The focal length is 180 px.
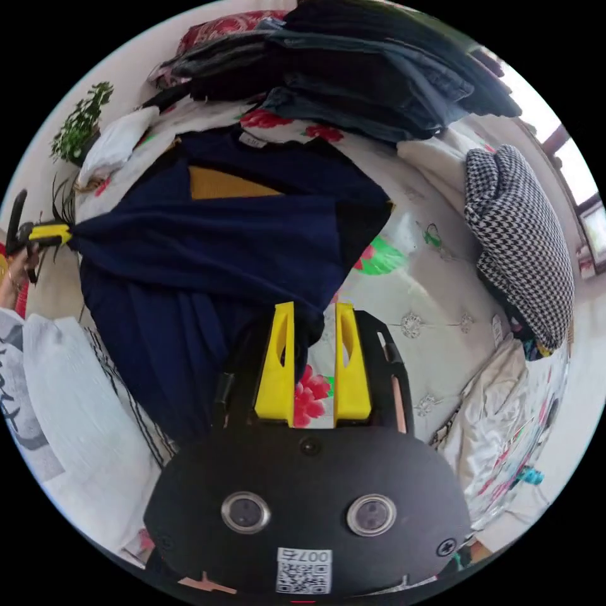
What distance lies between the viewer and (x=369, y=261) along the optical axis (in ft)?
0.75

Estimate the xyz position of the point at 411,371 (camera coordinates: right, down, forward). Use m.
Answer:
(0.150, 0.086, 0.211)

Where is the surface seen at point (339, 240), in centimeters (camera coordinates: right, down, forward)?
(4.6, -8.9, 21.7)

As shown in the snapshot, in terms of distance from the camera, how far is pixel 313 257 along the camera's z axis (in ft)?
0.70

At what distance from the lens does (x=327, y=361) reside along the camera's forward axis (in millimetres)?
209

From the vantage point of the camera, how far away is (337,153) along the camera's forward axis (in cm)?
24.5

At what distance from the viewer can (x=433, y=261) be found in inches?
9.27

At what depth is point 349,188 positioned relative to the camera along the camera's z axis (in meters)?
0.23

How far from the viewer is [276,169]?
0.24m

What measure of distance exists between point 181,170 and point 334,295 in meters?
0.37

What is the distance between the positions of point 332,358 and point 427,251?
0.743ft

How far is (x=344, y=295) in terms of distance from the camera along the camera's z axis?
22.0 cm

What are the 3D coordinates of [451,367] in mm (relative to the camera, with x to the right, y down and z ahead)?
(234, 91, 214)

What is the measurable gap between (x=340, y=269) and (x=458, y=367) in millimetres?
254

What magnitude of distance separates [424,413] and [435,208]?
1.195ft

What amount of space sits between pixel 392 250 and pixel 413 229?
7.0 cm

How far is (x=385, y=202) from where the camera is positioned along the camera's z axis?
228 millimetres

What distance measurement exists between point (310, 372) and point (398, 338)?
125 mm
